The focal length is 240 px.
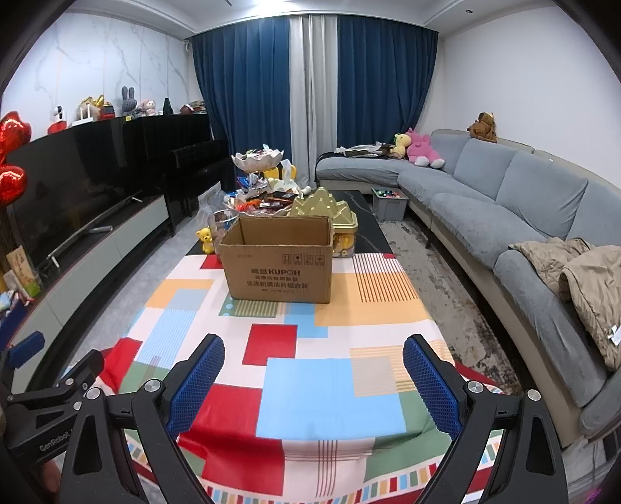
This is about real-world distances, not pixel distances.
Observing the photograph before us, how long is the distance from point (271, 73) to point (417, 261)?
260.9 centimetres

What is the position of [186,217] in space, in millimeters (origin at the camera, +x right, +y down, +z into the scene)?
(-1352, -526, 2235)

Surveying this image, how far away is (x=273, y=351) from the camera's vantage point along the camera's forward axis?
42.7 cm

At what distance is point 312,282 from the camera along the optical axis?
501 millimetres

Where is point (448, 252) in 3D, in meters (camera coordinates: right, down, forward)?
(0.941, -0.098, 1.488)

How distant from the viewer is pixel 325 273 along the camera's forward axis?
1.588 feet

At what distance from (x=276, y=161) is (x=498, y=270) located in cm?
97.8

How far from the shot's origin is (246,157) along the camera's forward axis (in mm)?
803

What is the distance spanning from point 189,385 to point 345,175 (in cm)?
217.0

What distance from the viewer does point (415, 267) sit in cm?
136.0

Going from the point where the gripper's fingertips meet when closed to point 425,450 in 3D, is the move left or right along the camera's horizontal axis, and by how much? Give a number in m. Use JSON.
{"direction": "right", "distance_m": 0.166}

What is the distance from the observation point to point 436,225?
137.7cm

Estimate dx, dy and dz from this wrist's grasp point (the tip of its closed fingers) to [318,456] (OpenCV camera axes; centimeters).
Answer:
(0.5, 24.1, 13.9)

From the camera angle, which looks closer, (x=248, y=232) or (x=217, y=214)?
(x=248, y=232)

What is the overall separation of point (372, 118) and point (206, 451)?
124.42 inches

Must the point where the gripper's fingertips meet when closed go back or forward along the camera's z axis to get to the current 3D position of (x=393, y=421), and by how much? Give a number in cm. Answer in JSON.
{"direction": "forward", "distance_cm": 17.0}

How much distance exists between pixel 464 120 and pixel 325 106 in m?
1.631

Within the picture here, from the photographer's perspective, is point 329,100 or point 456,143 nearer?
point 456,143

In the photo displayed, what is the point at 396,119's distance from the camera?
2.410 metres

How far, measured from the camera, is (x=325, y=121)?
248.7cm

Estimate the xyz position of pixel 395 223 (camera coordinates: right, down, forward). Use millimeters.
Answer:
(688, -370, 1916)

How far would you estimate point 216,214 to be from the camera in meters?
0.673

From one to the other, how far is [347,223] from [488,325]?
90.5 cm

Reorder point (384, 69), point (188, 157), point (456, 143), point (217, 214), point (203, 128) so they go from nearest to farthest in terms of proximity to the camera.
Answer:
point (217, 214) < point (188, 157) < point (456, 143) < point (384, 69) < point (203, 128)

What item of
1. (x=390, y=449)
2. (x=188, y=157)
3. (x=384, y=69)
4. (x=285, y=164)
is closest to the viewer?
(x=390, y=449)

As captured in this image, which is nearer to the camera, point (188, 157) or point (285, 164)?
point (285, 164)

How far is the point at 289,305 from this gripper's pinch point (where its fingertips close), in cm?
41.3
